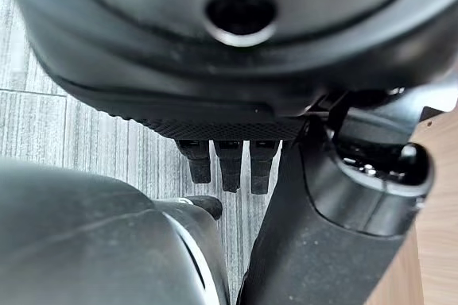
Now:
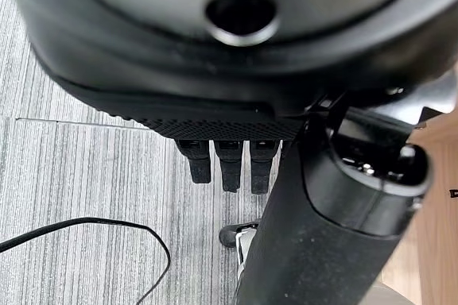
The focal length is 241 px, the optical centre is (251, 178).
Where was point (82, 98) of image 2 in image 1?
on the gripper
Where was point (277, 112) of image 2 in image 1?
on the gripper
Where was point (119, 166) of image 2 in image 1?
[6, 136]
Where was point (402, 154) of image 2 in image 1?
on the gripper
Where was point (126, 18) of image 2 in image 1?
on the gripper
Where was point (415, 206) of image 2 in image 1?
on the gripper
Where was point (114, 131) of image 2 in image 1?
[2, 96]
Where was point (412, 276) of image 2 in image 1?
hidden
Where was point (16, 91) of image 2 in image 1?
out of view
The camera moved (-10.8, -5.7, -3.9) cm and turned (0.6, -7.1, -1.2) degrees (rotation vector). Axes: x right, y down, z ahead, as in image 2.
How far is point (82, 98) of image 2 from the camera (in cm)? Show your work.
In image 1: it moves with the camera, so can't triangulate
Depth ~ 6.3 cm
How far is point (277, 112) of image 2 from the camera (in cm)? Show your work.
In image 1: it moves with the camera, so can't triangulate
Depth ~ 6.4 cm
